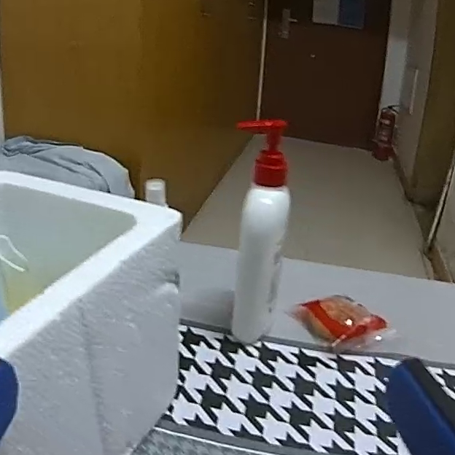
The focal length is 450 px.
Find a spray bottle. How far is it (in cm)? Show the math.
Position in the image: (266, 205)
Edges: (240, 231), (285, 232)
Apparent size = √((285 − 240)² + (232 − 231)²) = 45 px
Physical size ≈ 3.7 cm
Distance from the camera = focal length × physical size / apparent size = 450 × 3.7 / 45 = 37.0 cm
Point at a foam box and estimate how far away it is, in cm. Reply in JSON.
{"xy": [92, 356], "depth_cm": 21.1}
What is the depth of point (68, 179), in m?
1.345
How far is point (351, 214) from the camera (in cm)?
251.3
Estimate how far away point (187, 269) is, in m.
0.515
